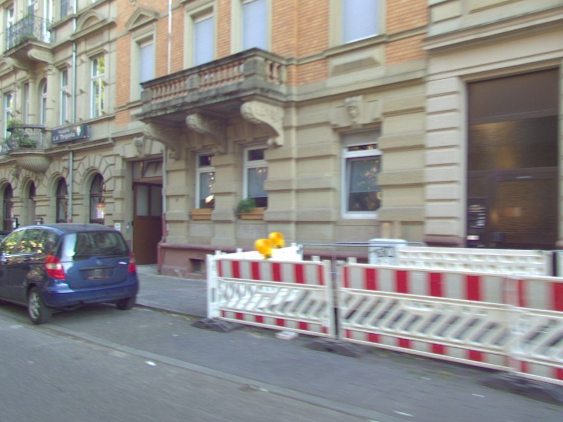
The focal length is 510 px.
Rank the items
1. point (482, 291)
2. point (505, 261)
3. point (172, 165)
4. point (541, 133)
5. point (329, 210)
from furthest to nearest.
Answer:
1. point (172, 165)
2. point (329, 210)
3. point (541, 133)
4. point (505, 261)
5. point (482, 291)

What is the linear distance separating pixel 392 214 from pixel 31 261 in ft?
21.3

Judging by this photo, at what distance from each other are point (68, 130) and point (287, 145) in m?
10.4

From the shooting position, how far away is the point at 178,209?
14.2 meters

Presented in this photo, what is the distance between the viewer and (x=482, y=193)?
914 cm

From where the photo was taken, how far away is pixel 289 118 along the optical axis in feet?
37.6

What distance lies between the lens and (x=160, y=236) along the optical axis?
17.6 m

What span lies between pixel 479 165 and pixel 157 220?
11.5 metres

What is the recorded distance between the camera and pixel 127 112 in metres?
16.3

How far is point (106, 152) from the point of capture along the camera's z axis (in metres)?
17.1

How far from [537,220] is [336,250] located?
3966mm

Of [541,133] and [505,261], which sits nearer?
[505,261]

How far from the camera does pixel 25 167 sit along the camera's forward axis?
19.7 metres

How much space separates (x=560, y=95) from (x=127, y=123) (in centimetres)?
1243

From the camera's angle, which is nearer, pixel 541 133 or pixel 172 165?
pixel 541 133

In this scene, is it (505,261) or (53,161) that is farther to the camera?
(53,161)

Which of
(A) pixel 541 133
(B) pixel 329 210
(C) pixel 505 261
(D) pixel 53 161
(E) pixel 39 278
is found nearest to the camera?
(C) pixel 505 261

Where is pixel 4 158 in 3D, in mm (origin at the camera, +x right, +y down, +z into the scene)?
(-11992, -2191, 21944)

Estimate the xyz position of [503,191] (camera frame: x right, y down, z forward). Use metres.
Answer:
(3.84, -0.33, 8.82)

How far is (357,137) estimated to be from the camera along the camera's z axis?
430 inches

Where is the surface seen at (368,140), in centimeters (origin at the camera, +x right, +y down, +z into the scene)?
(184, -143, 1075)

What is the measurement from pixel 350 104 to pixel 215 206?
22.4 feet

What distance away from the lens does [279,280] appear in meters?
6.82
